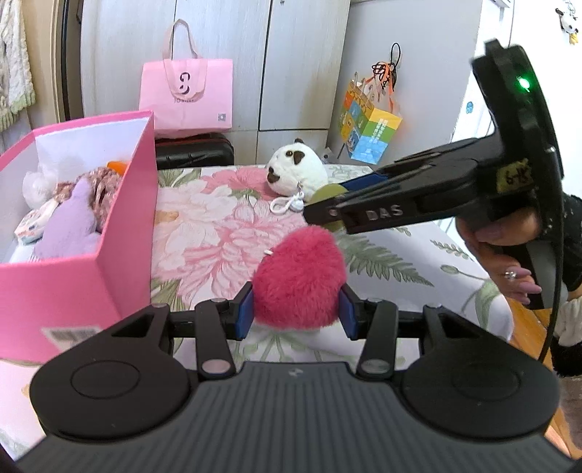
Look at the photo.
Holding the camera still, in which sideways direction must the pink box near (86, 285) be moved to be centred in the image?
Right
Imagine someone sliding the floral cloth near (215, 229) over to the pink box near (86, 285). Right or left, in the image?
Left
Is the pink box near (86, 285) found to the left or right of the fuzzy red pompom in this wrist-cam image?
Left
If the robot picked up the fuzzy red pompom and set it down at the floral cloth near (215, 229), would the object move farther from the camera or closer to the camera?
Farther
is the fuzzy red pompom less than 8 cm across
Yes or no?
Yes
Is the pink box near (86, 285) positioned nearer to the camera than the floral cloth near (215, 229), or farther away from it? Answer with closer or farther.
Closer
